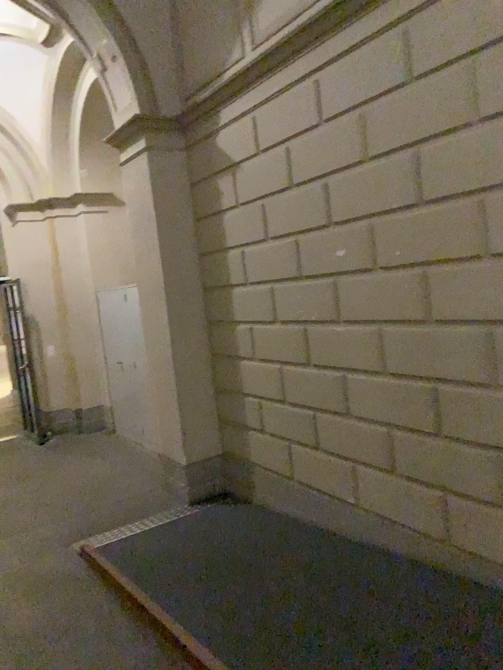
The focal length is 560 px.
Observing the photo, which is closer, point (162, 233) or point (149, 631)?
point (149, 631)

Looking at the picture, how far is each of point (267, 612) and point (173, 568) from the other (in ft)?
2.91

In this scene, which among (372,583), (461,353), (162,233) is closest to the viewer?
(461,353)

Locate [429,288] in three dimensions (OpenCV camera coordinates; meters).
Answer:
(0.85, -0.19, 2.65)

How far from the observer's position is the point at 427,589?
2613 millimetres

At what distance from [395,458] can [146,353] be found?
8.49ft

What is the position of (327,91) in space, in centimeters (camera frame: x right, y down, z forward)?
(42, -130, 306)

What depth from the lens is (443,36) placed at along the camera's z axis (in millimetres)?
2402

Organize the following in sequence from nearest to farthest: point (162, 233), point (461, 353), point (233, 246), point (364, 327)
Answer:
point (461, 353), point (364, 327), point (233, 246), point (162, 233)

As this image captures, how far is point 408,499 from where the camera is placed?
2955mm

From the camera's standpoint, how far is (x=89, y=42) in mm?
4305

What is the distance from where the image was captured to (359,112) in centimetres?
288

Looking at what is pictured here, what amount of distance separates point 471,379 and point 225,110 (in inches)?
103

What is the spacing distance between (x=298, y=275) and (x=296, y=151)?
0.75 m

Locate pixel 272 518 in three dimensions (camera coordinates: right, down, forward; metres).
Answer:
(0.16, 1.35, 3.93)

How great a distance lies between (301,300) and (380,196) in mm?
916

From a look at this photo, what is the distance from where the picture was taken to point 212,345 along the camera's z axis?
459 centimetres

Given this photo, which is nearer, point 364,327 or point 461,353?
point 461,353

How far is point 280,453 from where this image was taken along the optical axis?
3973 mm

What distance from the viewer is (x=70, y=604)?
3.26 meters

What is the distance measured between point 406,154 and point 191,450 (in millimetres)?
2979

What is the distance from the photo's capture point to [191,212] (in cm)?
455
